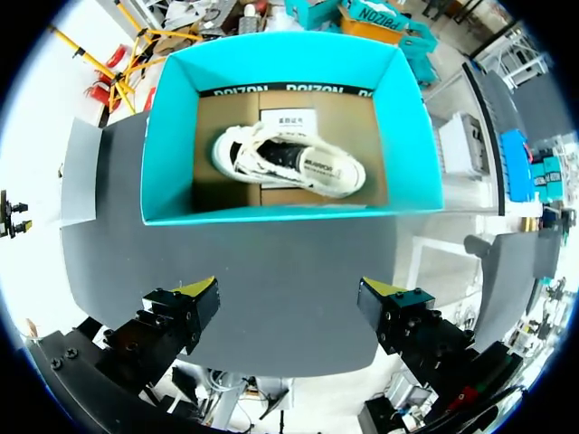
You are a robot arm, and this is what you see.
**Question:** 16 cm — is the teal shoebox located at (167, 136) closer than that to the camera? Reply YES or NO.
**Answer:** NO

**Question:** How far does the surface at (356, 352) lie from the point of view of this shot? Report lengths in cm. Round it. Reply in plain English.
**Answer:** The camera sees the surface at (356, 352) at a depth of 36 cm.

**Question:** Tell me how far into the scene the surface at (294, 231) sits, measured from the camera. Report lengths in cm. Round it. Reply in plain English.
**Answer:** The depth of the surface at (294, 231) is 35 cm.

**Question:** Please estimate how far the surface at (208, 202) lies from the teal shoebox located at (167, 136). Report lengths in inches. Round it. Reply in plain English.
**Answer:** distance from the surface at (208, 202) to the teal shoebox located at (167, 136) is roughly 6 in

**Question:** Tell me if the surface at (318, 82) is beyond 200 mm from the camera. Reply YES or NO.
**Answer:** YES

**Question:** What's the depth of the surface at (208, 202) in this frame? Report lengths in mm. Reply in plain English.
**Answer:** Looking through the camera, the surface at (208, 202) is about 342 mm away.

